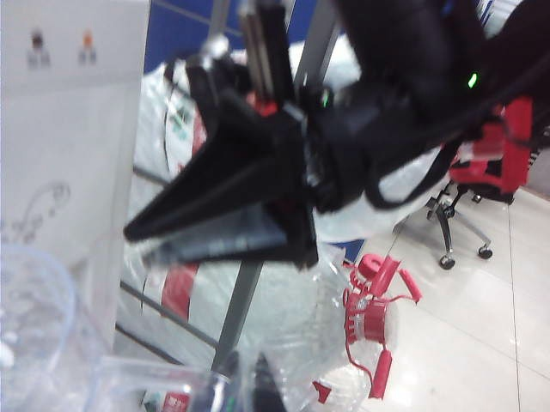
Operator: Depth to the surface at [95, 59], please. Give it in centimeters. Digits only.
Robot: 18.0
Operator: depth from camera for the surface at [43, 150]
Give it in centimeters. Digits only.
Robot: 17.6
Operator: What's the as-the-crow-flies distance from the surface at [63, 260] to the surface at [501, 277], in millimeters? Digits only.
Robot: 2119
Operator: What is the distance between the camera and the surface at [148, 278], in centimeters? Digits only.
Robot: 62.7
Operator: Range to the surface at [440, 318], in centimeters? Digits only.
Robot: 153.9
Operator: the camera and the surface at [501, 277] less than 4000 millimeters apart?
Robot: Yes
